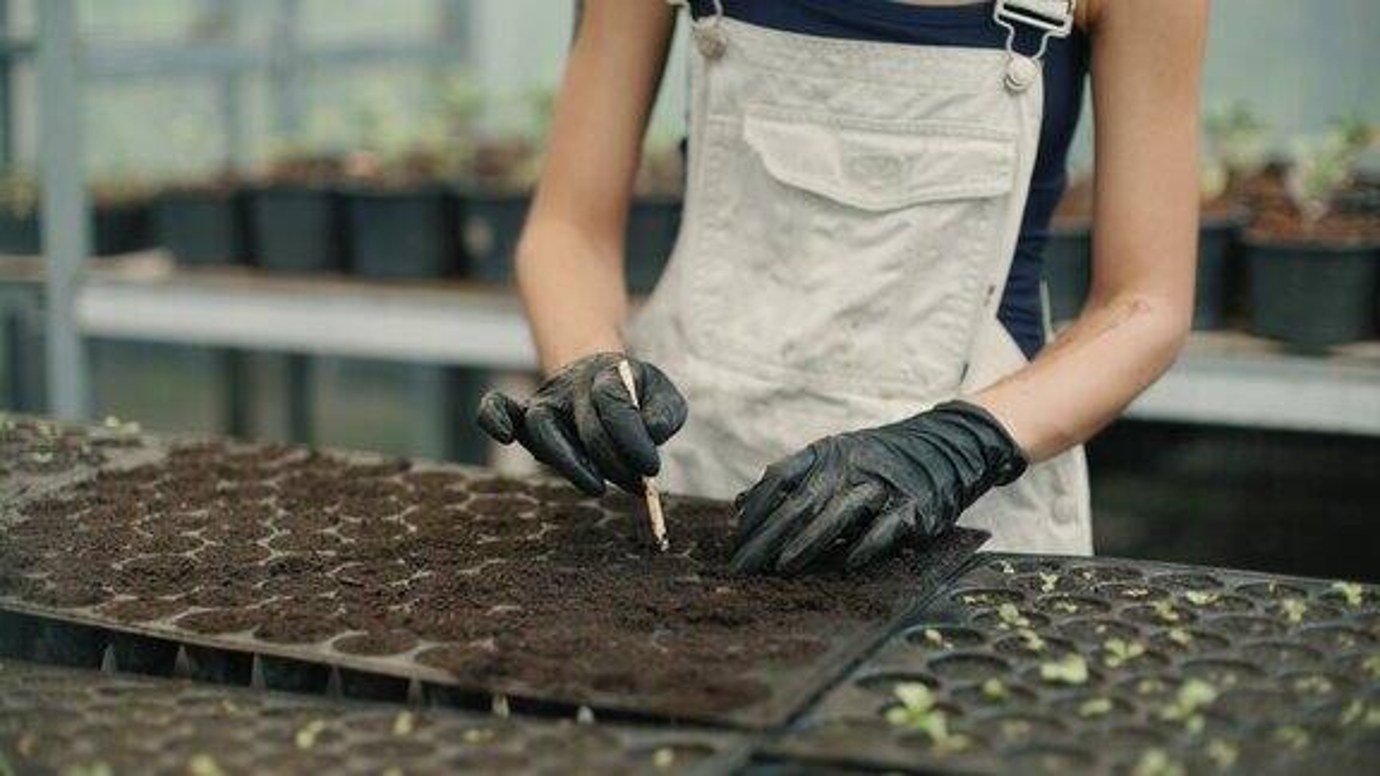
1. How far is the spot at (707, 27) away from the black plant pot at (1311, 291)? Give it in metres. Use a full sentence.
The distance from the spot at (707, 27) to the black plant pot at (1311, 291) is 0.95 m.
2. Tell me the distance between the camera and the black plant pot at (1311, 291). Give it in metres. Use a full sentence.
Looking through the camera, the black plant pot at (1311, 291) is about 2.63 m away.
3. The spot at (707, 27) — depth? Give it in metres. Use a full sentence.
The distance between the lens and the spot at (707, 27) is 1.90 m.
4. From where this photo was taken, how far away is the black rubber glove at (873, 489)? Give it in metres. Use a full sentence.
The photo places the black rubber glove at (873, 489) at a depth of 1.66 m.
5. I need to know: is the wooden stick over 4 m from the camera? Return a boolean.
False
